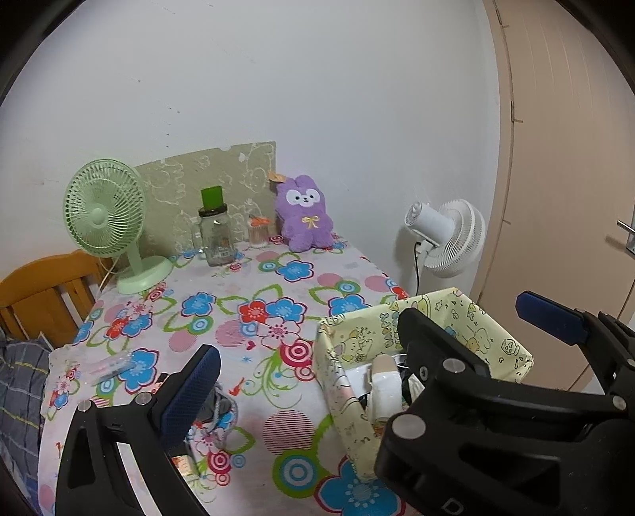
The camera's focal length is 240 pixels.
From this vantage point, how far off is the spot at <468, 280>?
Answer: 1204 millimeters
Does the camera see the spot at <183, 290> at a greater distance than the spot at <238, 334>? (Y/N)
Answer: Y
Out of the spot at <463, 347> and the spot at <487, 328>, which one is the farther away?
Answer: the spot at <487, 328>
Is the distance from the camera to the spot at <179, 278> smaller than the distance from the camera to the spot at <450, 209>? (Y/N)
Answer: Y
